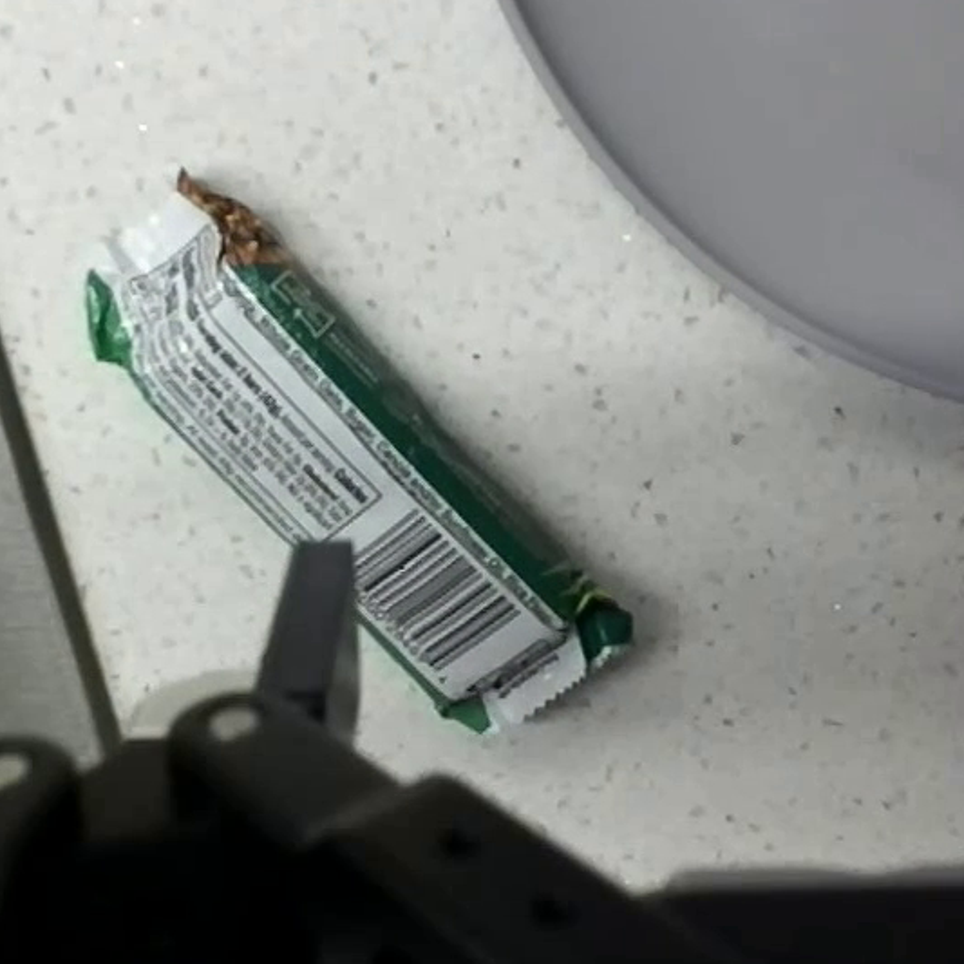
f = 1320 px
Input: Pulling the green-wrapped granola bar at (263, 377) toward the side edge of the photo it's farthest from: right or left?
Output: right
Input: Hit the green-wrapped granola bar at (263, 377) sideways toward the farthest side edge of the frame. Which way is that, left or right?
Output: right
